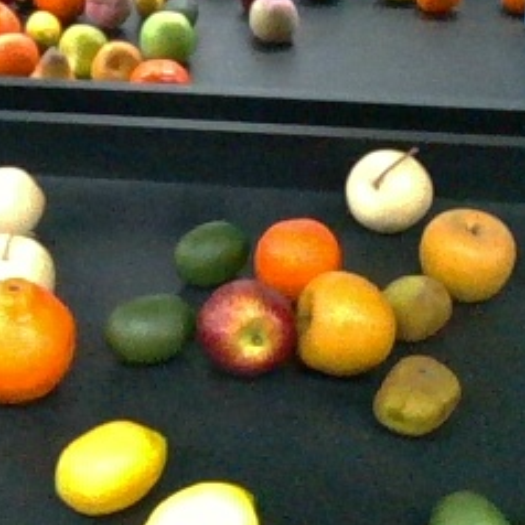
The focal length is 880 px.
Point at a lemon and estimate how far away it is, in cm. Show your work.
Pixel: (111, 466)
Edges: (70, 506), (148, 428)
Size in pixels = sqrt((148 - 70)^2 + (506 - 428)^2) = 110 px
True size: about 7.5 cm
Depth = focal length * true size / size in pixels = 880 * 7.5 / 110 = 60.0 cm
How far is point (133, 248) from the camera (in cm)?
91.4
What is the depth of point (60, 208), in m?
0.984
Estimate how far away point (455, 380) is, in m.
0.688
